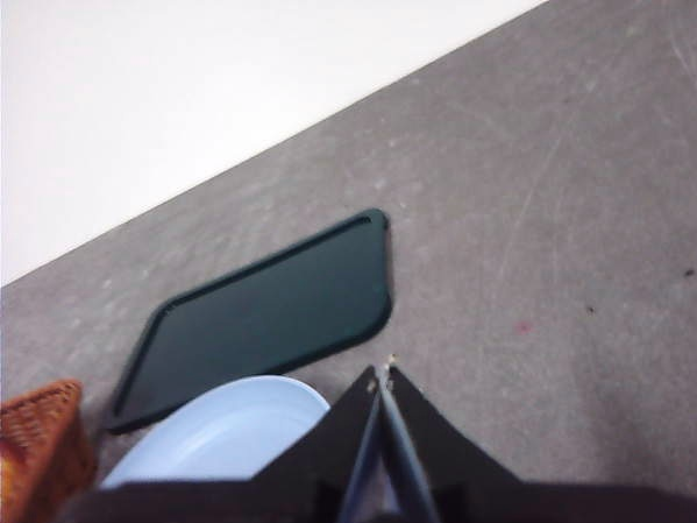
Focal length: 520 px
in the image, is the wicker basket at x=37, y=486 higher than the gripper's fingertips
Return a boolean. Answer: False.
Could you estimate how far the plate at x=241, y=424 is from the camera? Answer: The camera is 13.5 inches from the plate at x=241, y=424.
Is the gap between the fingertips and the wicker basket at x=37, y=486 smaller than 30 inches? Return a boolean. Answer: true
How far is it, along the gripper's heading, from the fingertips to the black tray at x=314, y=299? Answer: That'd be 11.0 inches.
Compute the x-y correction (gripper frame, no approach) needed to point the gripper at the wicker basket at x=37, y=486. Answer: To line the gripper up with the wicker basket at x=37, y=486 in its own frame, it should move 8.5 inches to the left and 6.7 inches down.
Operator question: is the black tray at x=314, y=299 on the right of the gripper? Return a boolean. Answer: false
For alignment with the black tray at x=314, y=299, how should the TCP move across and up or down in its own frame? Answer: The sideways and vertical offset from the gripper's axis to the black tray at x=314, y=299 is 2.1 inches to the left and 3.8 inches down.
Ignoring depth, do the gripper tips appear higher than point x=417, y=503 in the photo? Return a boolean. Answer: True.
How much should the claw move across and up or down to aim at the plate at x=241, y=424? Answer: Slide 3.6 inches to the left and 5.5 inches down.
